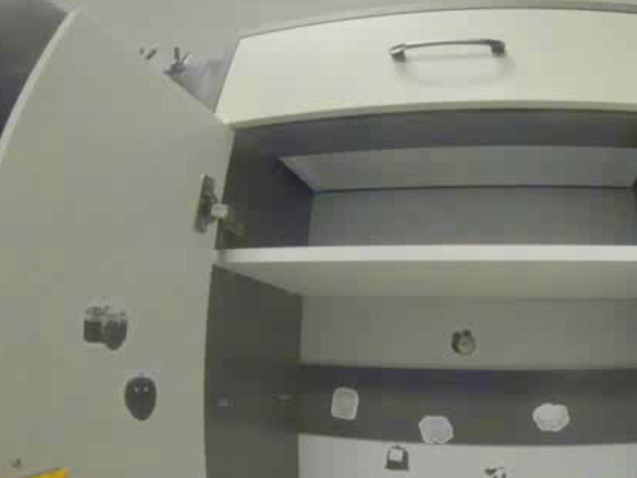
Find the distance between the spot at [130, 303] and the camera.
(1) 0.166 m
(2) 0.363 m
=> 2
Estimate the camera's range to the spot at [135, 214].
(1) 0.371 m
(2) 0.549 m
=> 1
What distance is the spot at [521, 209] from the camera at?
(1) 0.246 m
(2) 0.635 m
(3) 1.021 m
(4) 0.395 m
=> 2
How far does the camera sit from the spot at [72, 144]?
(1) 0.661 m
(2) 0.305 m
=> 2
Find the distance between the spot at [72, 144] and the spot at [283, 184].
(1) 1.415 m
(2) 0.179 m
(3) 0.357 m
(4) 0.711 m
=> 3
